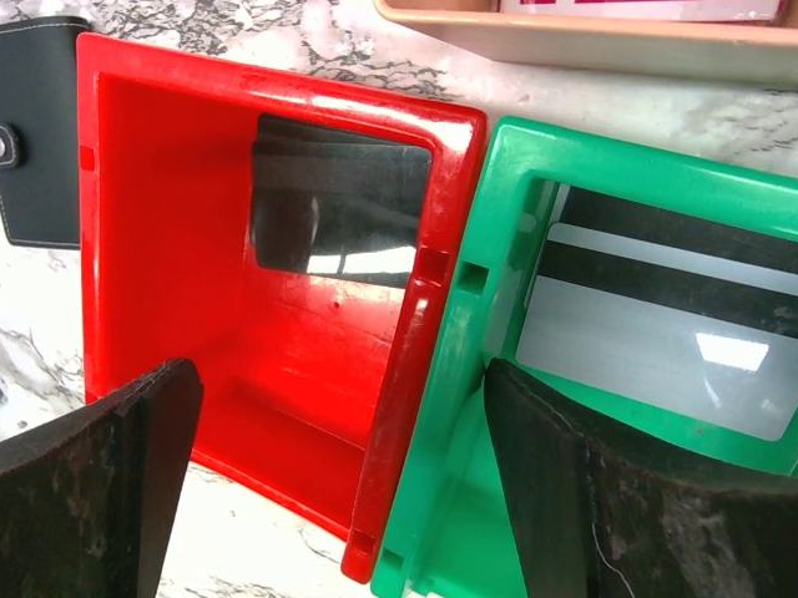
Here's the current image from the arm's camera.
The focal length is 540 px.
The answer for where the card holder @ 19,55 is vertically in the image relative to the red bin @ 306,343 is up.
Horizontal move in the image needed to bring the card holder @ 19,55 to the red bin @ 306,343: right.
